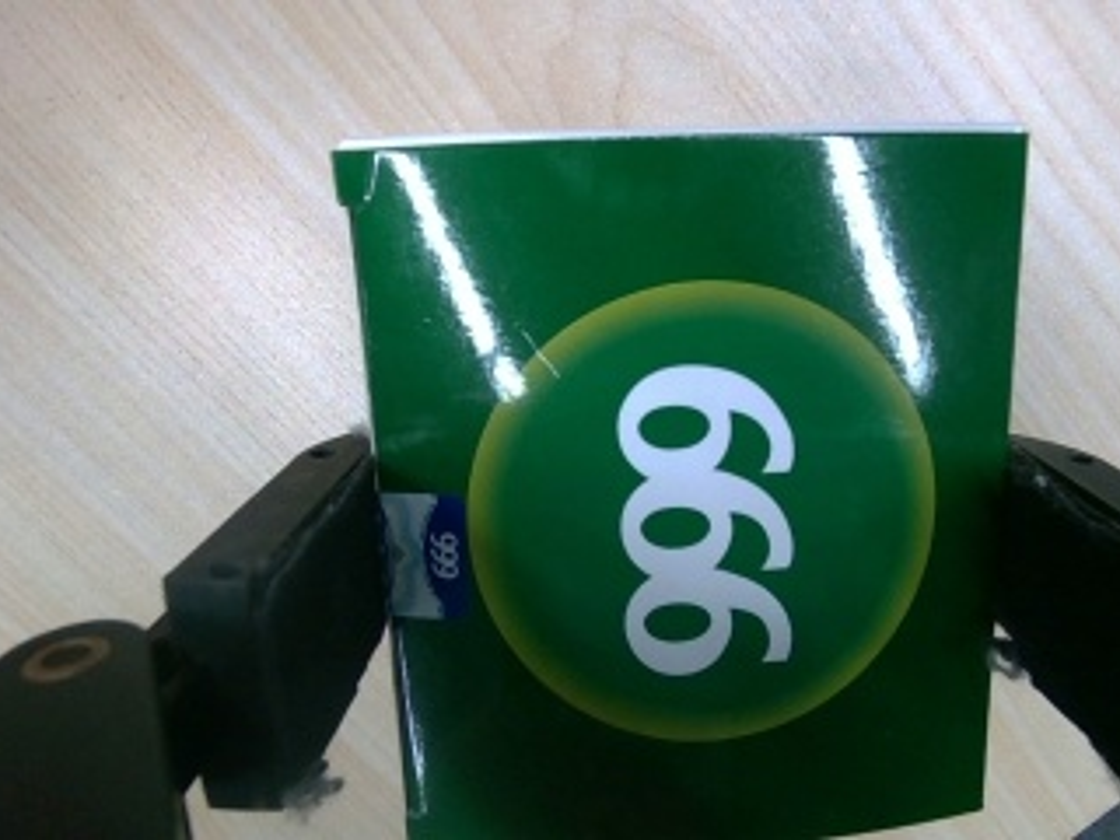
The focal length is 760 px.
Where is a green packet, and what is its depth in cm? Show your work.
Location: (687, 320)
Edges: (381, 491), (994, 480)
Size in pixels = √((994 - 381)² + (491 - 480)²) = 613 px
Actual size ≈ 6.8 cm
Depth = focal length · actual size / size in pixels = 760 · 6.8 / 613 = 8.4 cm
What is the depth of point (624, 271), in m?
0.076
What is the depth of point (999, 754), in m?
0.186
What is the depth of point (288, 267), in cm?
15.4
